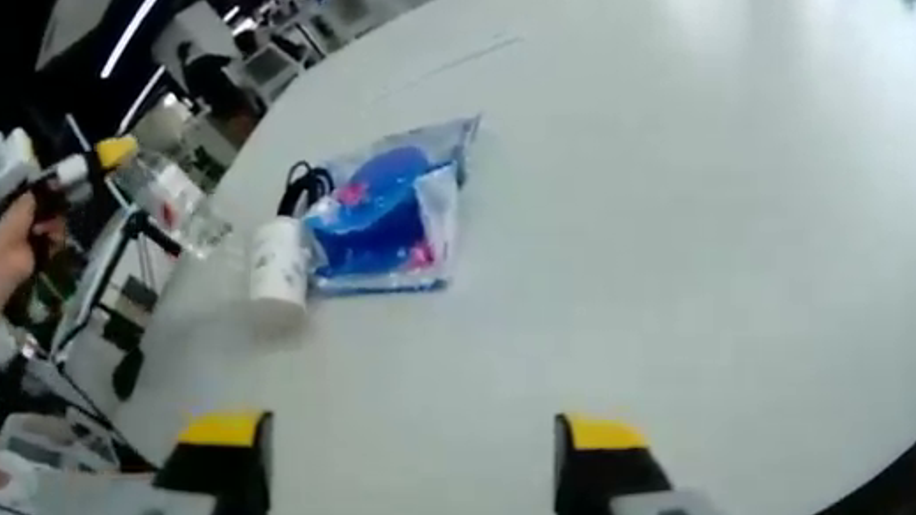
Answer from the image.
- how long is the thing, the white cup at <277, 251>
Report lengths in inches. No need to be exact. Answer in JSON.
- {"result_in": 4}
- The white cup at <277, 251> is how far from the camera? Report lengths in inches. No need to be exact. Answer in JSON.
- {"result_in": 12}
